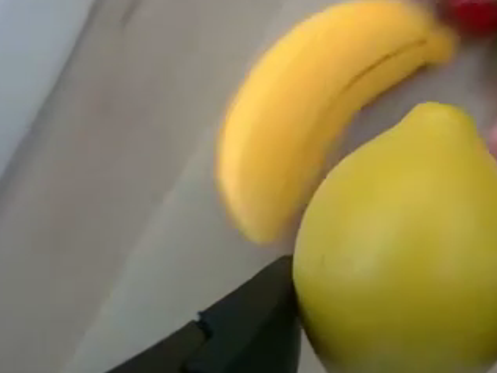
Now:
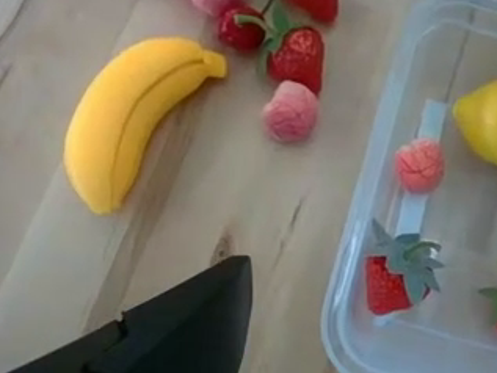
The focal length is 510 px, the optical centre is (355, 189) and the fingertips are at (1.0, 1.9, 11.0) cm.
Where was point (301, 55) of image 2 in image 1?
out of view
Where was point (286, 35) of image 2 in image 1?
out of view
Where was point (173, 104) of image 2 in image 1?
[370, 98]
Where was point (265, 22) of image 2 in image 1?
out of view
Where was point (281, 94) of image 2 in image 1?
out of view
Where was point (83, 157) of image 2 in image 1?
[249, 168]
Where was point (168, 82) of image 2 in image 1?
[375, 72]
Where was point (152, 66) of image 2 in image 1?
[358, 48]
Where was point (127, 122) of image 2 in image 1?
[314, 128]
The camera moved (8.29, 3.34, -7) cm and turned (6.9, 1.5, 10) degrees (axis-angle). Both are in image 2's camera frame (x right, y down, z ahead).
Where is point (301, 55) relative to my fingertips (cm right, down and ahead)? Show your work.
Match in image 1: out of view, so can't triangulate
Estimated depth ≈ 24.7 cm
Right of the camera = (x - centre x) × depth / focal length = (301 - 355) × 24.7 / 510 = -2.6 cm
Down from the camera = (y - centre y) × depth / focal length = (55 - 189) × 24.7 / 510 = -6.5 cm
Offset = (right, down, depth) - fingertips = (-2.6, -6.5, 24.7) - (1.0, 1.9, 11.0) = (-3.6, -8.4, 13.7) cm
Would closing now pinch that exact spot? no
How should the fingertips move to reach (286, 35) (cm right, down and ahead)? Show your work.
Match in image 1: out of view, so can't triangulate
Estimated depth ≈ 24.6 cm
Right of the camera = (x - centre x) × depth / focal length = (286 - 355) × 24.6 / 510 = -3.3 cm
Down from the camera = (y - centre y) × depth / focal length = (35 - 189) × 24.6 / 510 = -7.4 cm
Offset = (right, down, depth) - fingertips = (-3.3, -7.4, 24.6) - (1.0, 1.9, 11.0) = (-4.3, -9.3, 13.6) cm
Would closing now pinch that exact spot? no
